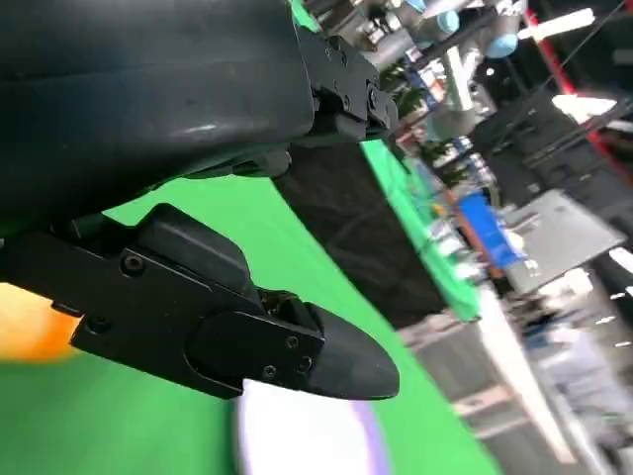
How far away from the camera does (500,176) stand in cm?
237.5

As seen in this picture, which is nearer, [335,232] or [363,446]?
[363,446]

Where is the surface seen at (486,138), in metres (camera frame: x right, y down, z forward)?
(1.039, -0.642, 2.455)

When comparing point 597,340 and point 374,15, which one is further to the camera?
point 597,340

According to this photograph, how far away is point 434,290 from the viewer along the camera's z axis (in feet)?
3.61

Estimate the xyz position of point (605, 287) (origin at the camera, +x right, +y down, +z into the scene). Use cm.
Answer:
(368.1, 63.0, 499.4)

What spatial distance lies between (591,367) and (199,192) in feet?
20.09

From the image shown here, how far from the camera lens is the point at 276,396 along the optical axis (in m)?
0.33

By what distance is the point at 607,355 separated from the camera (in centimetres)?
494.2

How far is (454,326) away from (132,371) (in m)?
1.04

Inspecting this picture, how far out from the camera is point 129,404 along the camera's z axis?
0.22 metres

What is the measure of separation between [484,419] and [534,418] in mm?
1342

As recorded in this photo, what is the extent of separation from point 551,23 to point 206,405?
6306 mm

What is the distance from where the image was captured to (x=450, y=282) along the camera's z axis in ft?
3.55

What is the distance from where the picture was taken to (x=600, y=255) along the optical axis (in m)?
1.27

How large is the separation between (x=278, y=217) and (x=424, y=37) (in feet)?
4.54

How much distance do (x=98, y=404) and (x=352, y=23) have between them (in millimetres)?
1661

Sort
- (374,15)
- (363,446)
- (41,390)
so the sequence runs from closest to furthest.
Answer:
(41,390) → (363,446) → (374,15)

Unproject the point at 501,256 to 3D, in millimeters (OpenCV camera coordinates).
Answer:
(525, 52, 1131)

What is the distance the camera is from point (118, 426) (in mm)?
211

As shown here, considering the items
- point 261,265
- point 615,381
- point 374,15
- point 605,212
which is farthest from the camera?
point 615,381

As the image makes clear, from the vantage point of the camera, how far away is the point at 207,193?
1.394 feet

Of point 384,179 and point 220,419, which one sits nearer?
point 220,419
